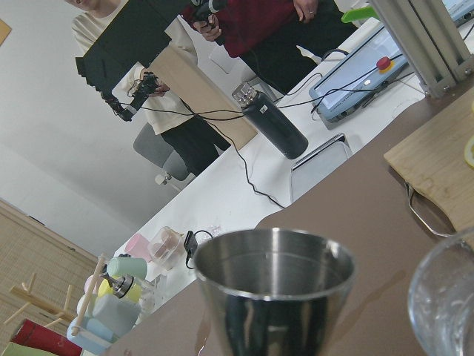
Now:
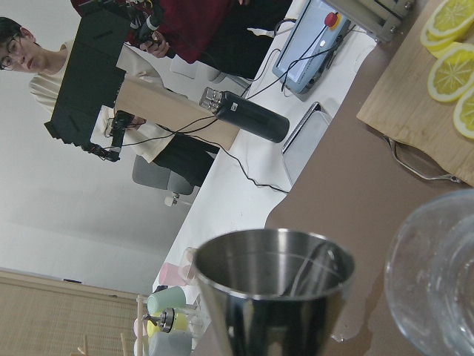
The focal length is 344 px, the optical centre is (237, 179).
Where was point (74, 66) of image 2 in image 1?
[126, 14]
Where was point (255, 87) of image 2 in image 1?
[286, 100]
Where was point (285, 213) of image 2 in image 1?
[278, 224]
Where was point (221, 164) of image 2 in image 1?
[227, 160]
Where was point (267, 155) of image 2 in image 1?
[276, 167]
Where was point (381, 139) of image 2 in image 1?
[400, 184]
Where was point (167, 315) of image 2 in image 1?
[125, 281]
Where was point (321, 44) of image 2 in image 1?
[365, 83]
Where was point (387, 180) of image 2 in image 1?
[393, 224]
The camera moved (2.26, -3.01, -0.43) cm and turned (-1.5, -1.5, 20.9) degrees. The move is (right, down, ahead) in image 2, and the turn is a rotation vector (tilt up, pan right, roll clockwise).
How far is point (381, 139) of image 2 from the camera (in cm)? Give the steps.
Same point in image 1: (400, 184)
Lens distortion: small
Without the rotation = (400, 184) rotated by (1.5, 1.5, -20.9) degrees = (401, 114)
Disparity in y = 114 − 139 = -25 px
Pixels from centre = 114 − 179 = -65 px
Depth = (focal length × move down − pixels from centre × move ahead) / disparity = (344 × (-3.01) − (-65) × (-0.43)) / (-25) = (-1035.44 − 27.95) / (-25) = -1063.39 / (-25) = 42.5 cm
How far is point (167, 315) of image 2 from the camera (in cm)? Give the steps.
Same point in image 1: (125, 281)
Lens distortion: small
Without the rotation = (125, 281) rotated by (1.5, 1.5, -20.9) degrees = (177, 302)
Disparity in y = 302 − 315 = -13 px
Pixels from centre = 302 − 179 = 123 px
Depth = (focal length × move down − pixels from centre × move ahead) / disparity = (344 × (-3.01) − 123 × (-0.43)) / (-13) = (-1035.44 − (-52.89)) / (-13) = -982.55 / (-13) = 75.6 cm
